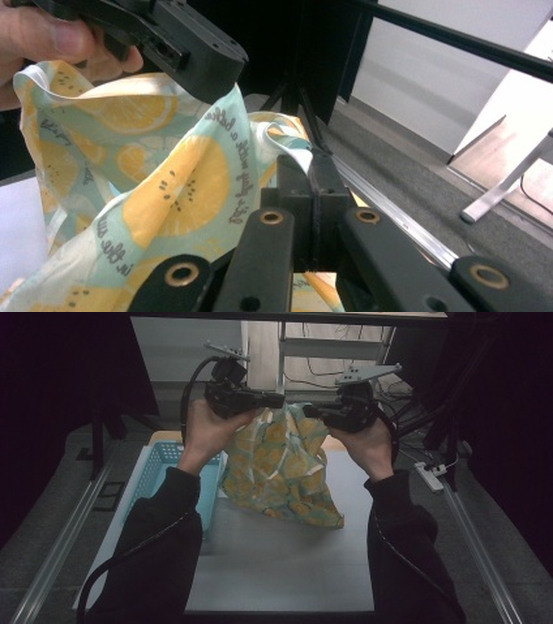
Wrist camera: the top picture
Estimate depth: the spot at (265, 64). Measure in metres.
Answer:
Roughly 1.620 metres from the viewpoint.
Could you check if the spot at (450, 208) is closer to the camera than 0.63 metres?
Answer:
Nope.
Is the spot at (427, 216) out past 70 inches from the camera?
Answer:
Nope.
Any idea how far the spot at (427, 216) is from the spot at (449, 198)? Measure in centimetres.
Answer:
My estimate is 20.1 centimetres.
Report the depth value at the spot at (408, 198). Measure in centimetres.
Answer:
The depth is 140.2 centimetres.
